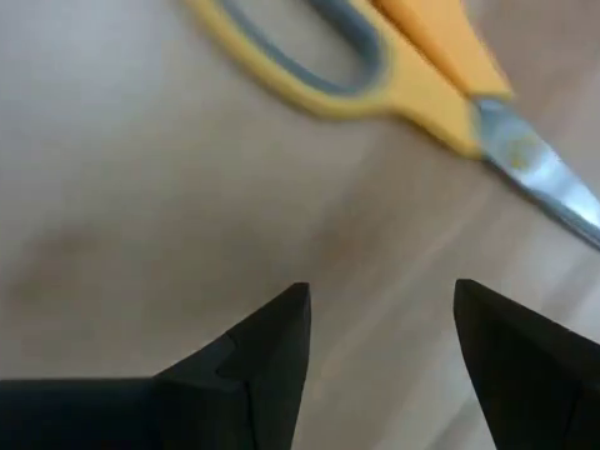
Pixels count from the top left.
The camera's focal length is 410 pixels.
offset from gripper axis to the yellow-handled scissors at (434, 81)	Right by 0.014 meters; up by 0.055 meters.
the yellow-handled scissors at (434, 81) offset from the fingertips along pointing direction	0.022 meters.
